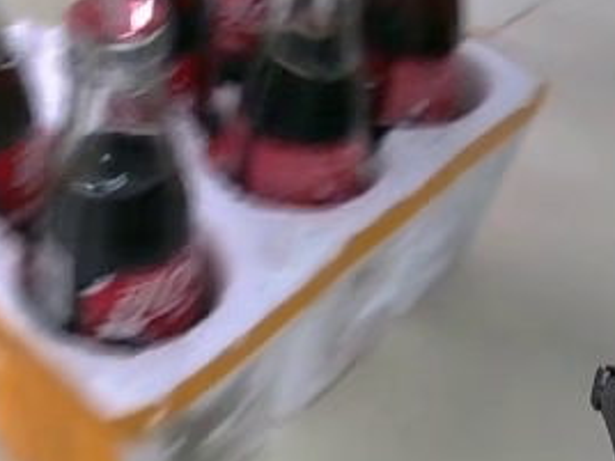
viewer distance to the point at <125, 12>	0.233 meters.
real distance the point at <115, 345> to the crate at pixel <232, 319>	0.036 meters.
camera depth of the crate at pixel <232, 319>	0.273 meters.
